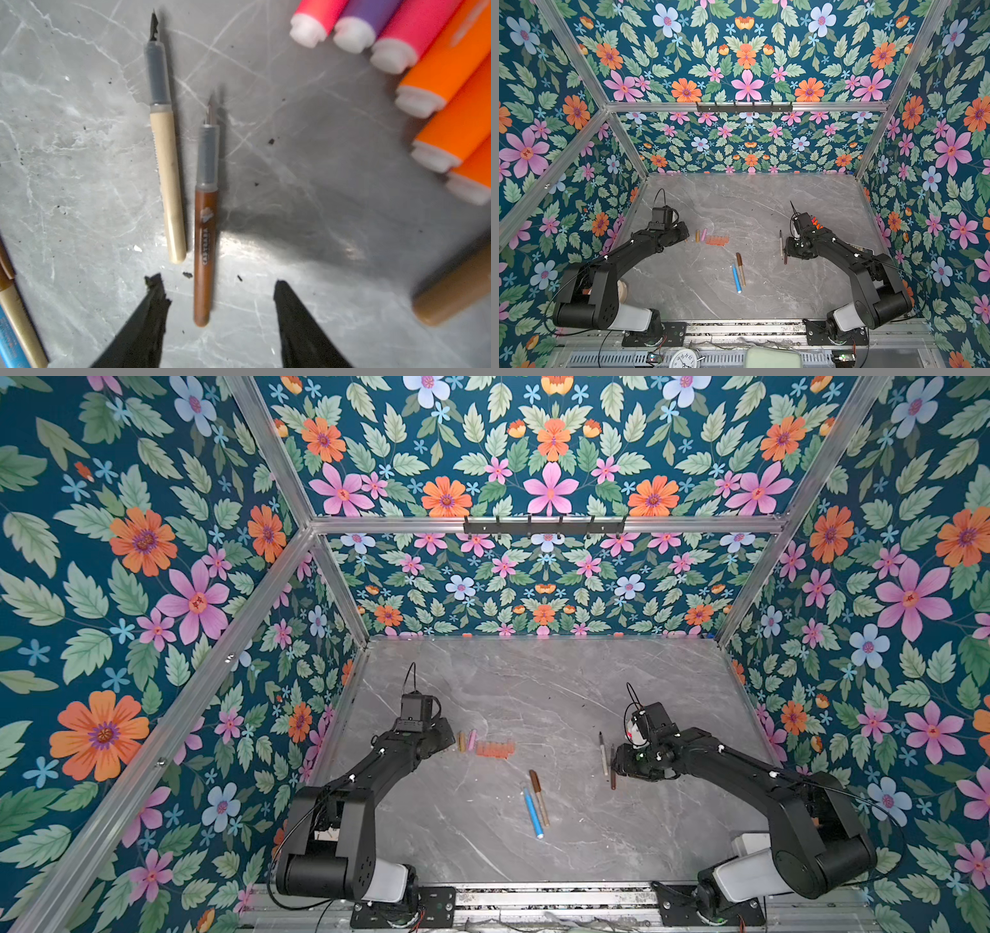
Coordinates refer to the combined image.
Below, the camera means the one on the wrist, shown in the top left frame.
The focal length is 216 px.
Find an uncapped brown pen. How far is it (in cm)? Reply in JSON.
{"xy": [204, 222], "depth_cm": 11.3}
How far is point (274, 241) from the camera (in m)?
0.11
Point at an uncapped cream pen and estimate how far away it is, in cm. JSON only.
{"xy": [166, 183], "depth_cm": 11.9}
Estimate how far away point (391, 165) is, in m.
0.09
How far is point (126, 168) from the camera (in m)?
0.13
